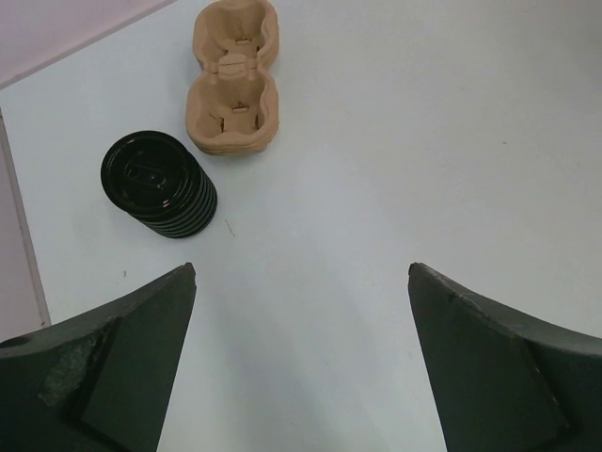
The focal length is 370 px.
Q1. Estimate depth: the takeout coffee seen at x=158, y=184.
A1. about 37.7 centimeters

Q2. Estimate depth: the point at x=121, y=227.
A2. about 45.9 centimeters

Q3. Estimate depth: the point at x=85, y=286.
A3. about 44.2 centimeters

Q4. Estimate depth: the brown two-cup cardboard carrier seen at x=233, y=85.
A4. about 43.8 centimeters

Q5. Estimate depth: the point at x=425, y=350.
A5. about 13.0 centimeters

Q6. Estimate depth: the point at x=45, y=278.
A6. about 45.3 centimeters

